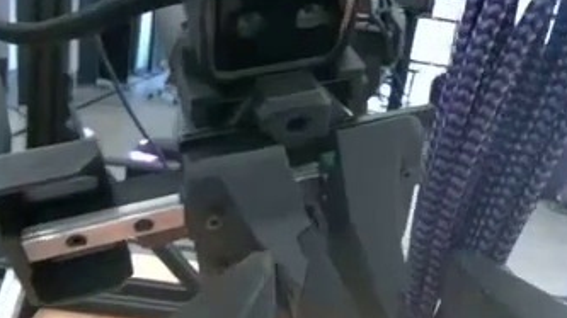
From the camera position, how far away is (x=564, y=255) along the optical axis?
150.18 inches

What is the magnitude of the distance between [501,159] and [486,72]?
0.053ft

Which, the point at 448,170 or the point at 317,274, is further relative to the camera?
the point at 317,274

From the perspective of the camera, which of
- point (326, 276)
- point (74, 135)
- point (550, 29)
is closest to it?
point (550, 29)

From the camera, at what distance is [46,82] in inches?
24.95

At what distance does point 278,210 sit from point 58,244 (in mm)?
66

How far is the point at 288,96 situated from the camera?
176 mm

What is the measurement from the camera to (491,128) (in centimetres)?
9.5

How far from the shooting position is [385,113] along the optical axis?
176 millimetres

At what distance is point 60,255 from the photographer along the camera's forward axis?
179 millimetres

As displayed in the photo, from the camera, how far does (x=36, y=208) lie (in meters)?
0.17

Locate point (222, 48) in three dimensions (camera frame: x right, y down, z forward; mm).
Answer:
(-17, -32, 163)

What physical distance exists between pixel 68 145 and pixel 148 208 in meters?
0.03

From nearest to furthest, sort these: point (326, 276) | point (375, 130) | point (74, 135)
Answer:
point (326, 276) < point (375, 130) < point (74, 135)

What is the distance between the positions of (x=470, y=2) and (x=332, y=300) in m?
0.08

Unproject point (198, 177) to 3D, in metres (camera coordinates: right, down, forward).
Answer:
(-0.023, 0.005, 0.156)

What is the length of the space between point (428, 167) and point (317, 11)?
77 mm

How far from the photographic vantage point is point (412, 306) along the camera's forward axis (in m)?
0.11

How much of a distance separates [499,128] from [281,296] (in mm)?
82

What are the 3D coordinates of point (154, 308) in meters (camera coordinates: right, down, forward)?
(-0.164, 0.192, 0.712)

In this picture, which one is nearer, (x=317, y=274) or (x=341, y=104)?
(x=317, y=274)

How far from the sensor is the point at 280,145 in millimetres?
178

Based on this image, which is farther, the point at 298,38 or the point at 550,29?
the point at 298,38
